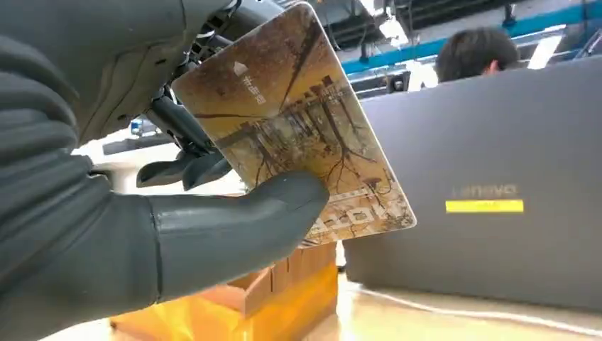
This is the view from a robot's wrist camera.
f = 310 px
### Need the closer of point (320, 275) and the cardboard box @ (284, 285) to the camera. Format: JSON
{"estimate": "cardboard box @ (284, 285)"}

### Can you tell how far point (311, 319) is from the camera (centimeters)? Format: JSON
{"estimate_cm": 31.9}

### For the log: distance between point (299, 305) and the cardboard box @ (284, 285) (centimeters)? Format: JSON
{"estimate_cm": 3.8}

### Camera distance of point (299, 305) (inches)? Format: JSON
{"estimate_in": 11.9}

